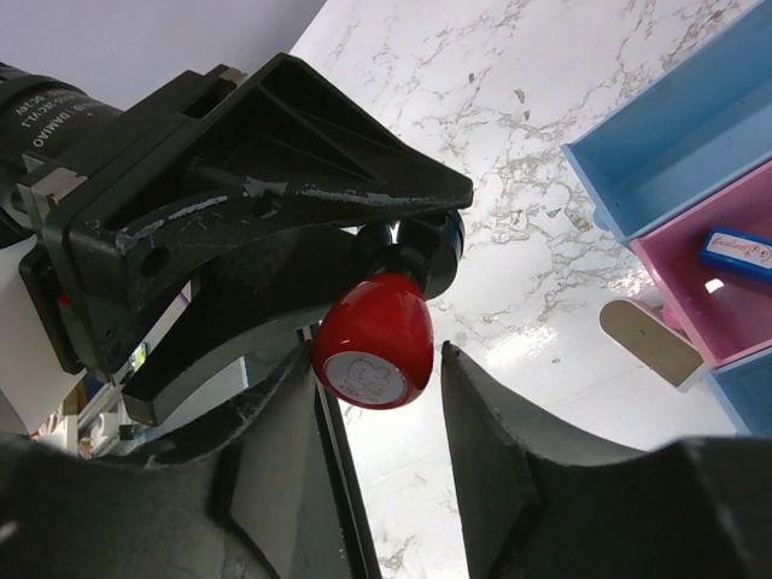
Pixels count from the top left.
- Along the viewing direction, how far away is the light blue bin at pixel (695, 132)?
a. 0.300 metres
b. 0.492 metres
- a. 0.300 metres
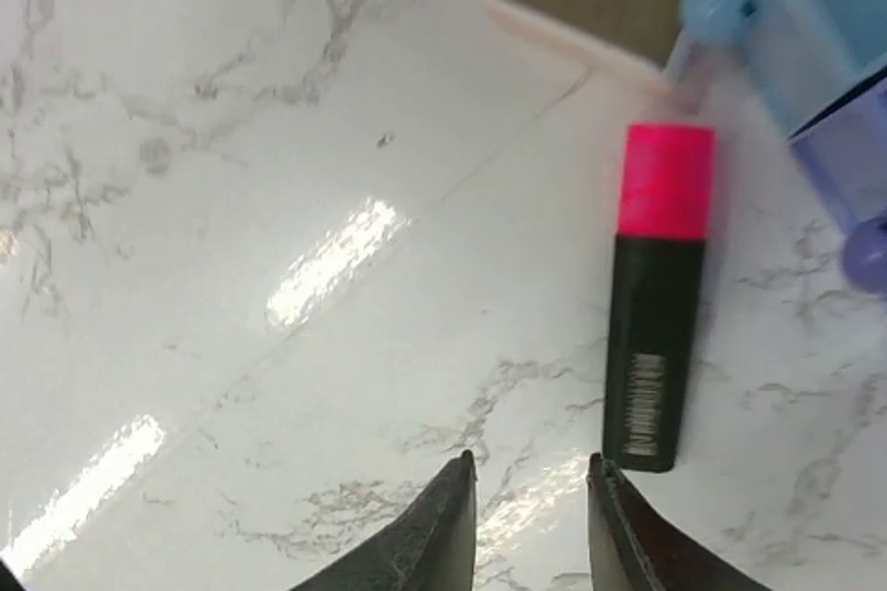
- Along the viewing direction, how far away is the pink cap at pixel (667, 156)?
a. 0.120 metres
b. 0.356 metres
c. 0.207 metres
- c. 0.207 metres
